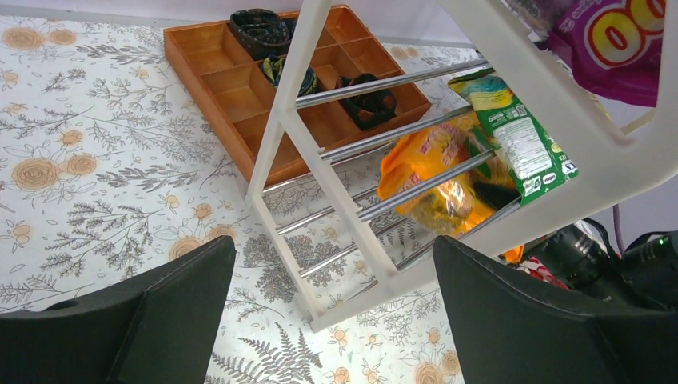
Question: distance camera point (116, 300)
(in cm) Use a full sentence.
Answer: Point (116, 300) sits 7.6 cm from the camera.

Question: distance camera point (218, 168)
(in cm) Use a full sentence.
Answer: Point (218, 168) sits 44.8 cm from the camera.

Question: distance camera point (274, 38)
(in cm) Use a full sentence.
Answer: Point (274, 38) sits 51.8 cm from the camera.

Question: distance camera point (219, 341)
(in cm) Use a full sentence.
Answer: Point (219, 341) sits 35.8 cm from the camera.

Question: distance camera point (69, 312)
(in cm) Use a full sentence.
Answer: Point (69, 312) sits 6.4 cm from the camera.

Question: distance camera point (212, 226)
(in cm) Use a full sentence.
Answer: Point (212, 226) sits 41.0 cm from the camera.

